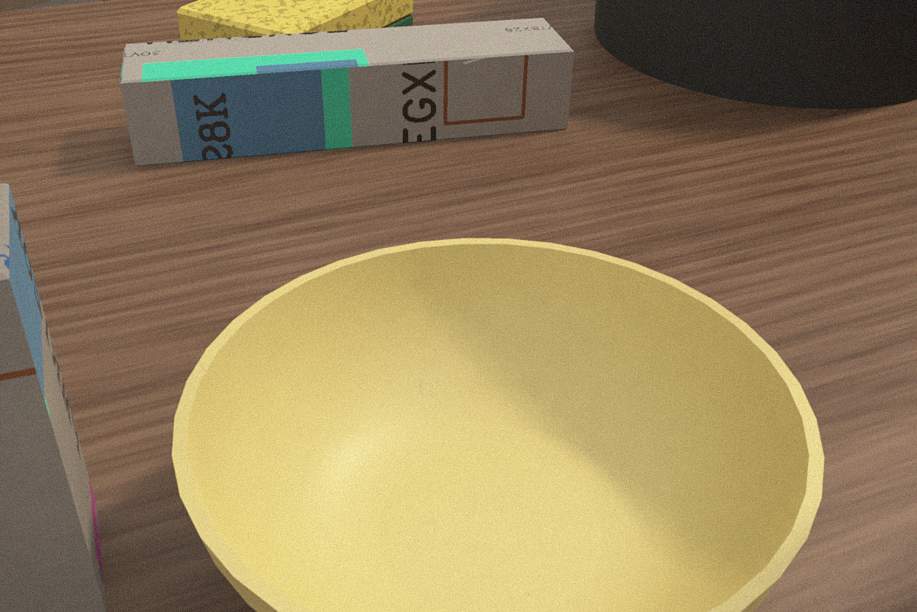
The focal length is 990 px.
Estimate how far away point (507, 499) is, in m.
0.247
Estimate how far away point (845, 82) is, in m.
0.454
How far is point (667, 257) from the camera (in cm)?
35.1
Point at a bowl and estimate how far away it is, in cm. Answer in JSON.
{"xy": [496, 439], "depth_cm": 26.5}
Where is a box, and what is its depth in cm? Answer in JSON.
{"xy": [343, 89], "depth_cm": 40.3}
